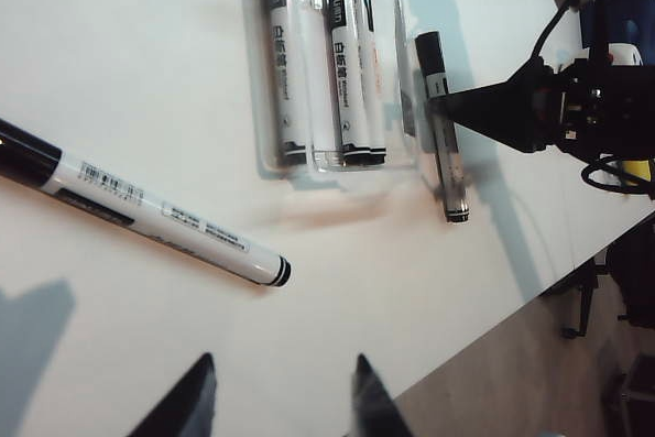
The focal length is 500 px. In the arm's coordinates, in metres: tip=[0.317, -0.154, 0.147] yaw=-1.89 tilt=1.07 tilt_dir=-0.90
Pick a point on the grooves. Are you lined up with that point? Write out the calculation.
Grooves: at (314, 74)
Where the gripper would land if it went straight down: (63, 352)
Gap right in the picture: about 0.091 m
Gap up in the picture: about 0.138 m
Picture right, in the arm's axes = (cos(yaw), sin(yaw)) = (cos(-1.89), sin(-1.89)) = (-0.314, -0.949)
Picture up, in the arm's axes = (-sin(yaw), cos(yaw)) = (0.949, -0.314)
Move = gap right * picture right + gap up * picture up = 0.091 * (-0.314, -0.949) + 0.138 * (0.949, -0.314) = (0.102, -0.130) m
Target = tip + move = (0.317, -0.154) + (0.102, -0.130) = (0.419, -0.284) m
Length of the move = sqrt(0.102^2 + (-0.130)^2) = 0.165 m
Lined up (within 0.02 m)? 0.165 >= 0.02, so no
